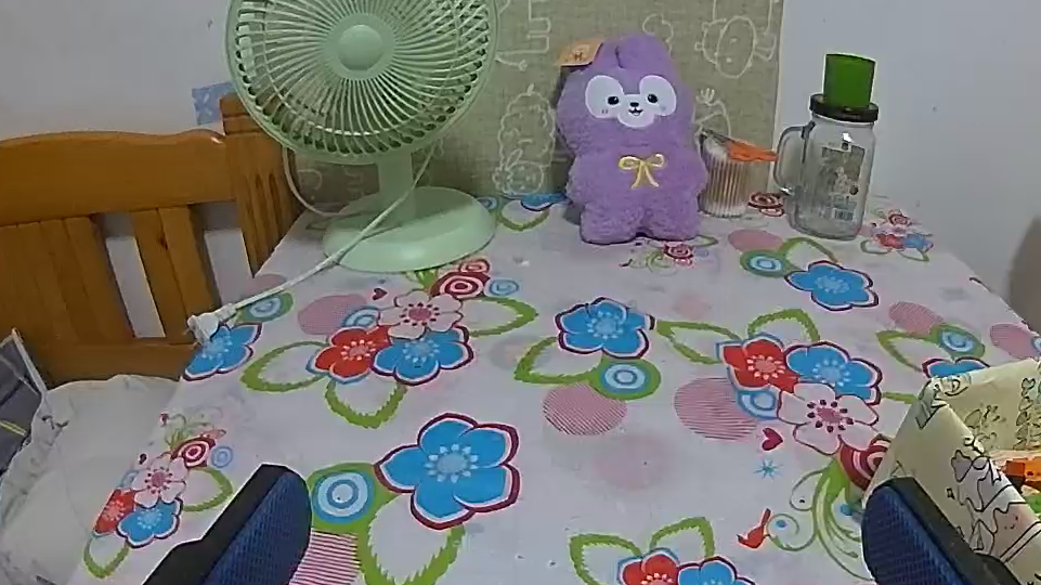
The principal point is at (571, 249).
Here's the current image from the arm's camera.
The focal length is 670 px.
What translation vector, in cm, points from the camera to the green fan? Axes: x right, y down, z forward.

(-16.5, -19.1, 45.1)

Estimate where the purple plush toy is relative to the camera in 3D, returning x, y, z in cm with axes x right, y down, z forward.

(4.3, -15.9, 63.7)

